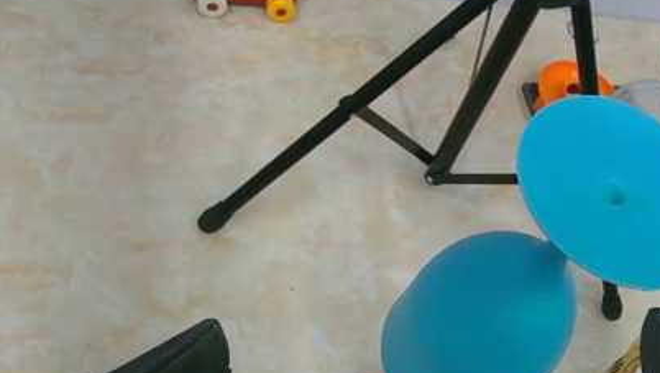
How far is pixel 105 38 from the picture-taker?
2.225ft

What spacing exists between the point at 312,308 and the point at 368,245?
3.05 inches

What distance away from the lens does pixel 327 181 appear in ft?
2.08

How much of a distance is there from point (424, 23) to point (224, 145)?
277 mm

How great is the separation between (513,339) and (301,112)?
425 millimetres

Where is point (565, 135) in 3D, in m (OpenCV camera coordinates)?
(0.080, -0.017, 0.234)

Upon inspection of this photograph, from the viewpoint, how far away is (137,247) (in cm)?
56.8

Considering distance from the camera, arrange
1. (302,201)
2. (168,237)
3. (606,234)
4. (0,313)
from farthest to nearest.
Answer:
(302,201), (168,237), (0,313), (606,234)

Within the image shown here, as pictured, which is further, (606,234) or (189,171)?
(189,171)

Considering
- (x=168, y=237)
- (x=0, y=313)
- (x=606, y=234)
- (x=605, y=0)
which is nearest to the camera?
(x=606, y=234)

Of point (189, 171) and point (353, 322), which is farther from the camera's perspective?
point (189, 171)

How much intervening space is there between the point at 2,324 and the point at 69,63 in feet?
0.80

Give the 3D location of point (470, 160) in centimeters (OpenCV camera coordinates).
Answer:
(13.7, -2.5, 68.0)

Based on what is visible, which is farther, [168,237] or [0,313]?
[168,237]

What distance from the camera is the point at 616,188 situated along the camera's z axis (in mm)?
227

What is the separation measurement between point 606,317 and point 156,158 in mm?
413

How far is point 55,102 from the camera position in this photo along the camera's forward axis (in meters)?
0.63

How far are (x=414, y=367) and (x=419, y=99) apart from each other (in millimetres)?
432

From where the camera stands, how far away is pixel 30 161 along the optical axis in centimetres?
59.4

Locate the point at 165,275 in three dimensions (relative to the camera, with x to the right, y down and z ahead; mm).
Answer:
(-122, 68, 558)

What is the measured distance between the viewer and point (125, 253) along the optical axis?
22.14 inches

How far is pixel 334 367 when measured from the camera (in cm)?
53.8

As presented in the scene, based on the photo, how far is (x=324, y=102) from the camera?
0.69 meters
